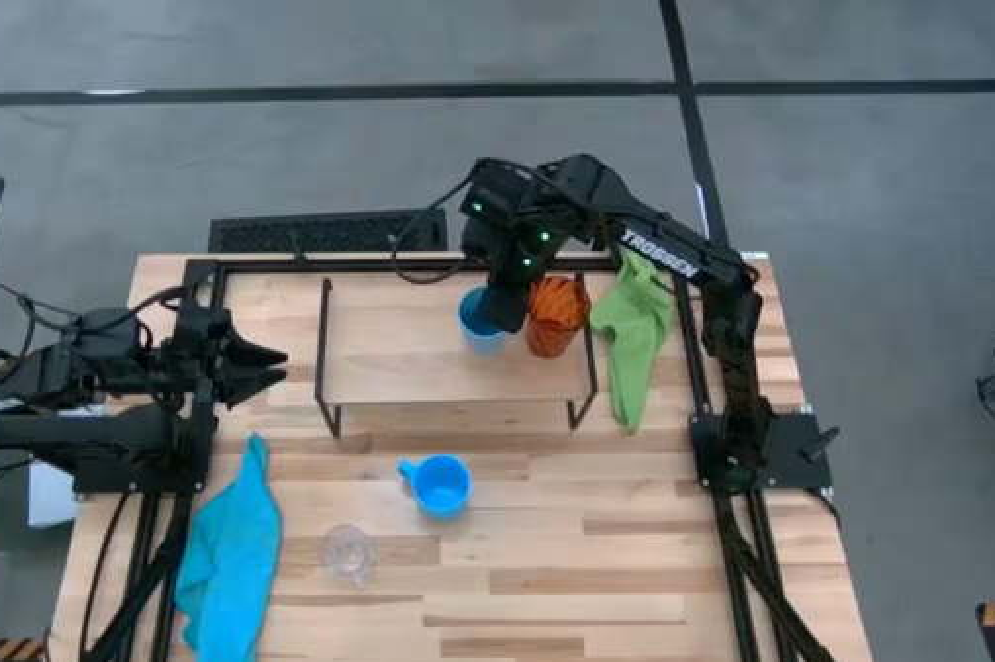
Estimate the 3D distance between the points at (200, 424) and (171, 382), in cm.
7.7
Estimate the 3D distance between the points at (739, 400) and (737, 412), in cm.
3.5
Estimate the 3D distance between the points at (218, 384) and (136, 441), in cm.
26.2
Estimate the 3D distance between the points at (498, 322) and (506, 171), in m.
0.19
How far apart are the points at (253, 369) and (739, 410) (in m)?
0.65
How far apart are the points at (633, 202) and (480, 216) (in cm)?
20.4
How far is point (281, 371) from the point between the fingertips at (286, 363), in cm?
2.3
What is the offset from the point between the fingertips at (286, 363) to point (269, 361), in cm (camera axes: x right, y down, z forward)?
-2.6, -0.2, 1.4
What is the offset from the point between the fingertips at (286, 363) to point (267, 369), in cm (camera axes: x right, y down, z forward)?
-1.7, 0.7, -2.6
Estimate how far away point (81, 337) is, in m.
0.65
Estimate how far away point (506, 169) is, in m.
0.70
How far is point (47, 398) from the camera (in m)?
0.71
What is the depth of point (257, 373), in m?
0.74
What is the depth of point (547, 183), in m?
0.69
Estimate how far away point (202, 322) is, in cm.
70.5
